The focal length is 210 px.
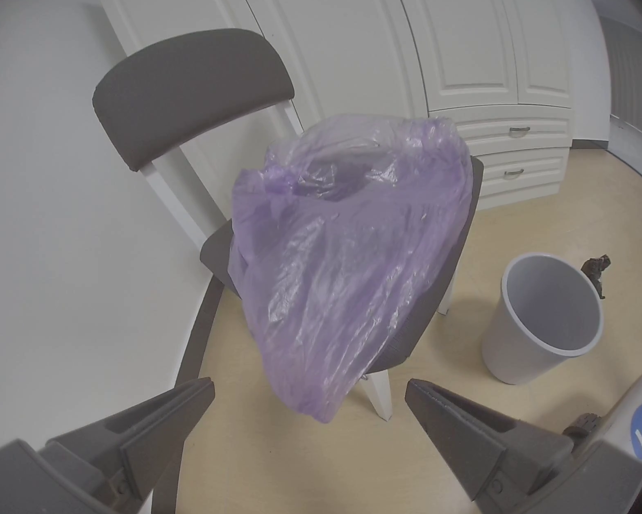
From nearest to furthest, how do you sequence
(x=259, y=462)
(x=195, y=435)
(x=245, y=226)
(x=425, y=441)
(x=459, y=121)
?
(x=245, y=226), (x=425, y=441), (x=259, y=462), (x=195, y=435), (x=459, y=121)

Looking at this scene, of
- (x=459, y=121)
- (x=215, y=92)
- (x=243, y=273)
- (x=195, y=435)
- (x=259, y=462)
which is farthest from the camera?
(x=459, y=121)

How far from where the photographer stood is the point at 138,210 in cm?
59.3

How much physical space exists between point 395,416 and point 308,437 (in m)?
0.221

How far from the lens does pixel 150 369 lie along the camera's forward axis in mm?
469

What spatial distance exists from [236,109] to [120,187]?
21.28 inches

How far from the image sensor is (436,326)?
1.750ft

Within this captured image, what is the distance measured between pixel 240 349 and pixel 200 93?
73.4cm

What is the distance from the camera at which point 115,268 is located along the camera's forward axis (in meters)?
0.463

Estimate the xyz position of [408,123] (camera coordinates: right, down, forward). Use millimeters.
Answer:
(131, -200, 281)

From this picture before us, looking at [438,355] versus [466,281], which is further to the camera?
[466,281]

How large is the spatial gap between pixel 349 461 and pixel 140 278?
791 millimetres

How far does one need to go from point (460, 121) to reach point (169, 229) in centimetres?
113.3

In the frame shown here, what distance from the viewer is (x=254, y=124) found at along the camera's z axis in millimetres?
583

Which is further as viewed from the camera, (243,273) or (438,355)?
(438,355)

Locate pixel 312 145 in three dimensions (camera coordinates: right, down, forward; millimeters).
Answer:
(-11, -171, 309)

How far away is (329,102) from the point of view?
1.838 feet

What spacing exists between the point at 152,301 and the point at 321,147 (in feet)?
2.259

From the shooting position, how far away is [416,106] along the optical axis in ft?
1.856

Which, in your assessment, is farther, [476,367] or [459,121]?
[459,121]

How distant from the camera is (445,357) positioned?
0.465 m

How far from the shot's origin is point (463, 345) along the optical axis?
470 mm

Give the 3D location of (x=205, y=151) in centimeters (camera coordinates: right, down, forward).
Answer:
(-37.9, -35.9, 61.5)
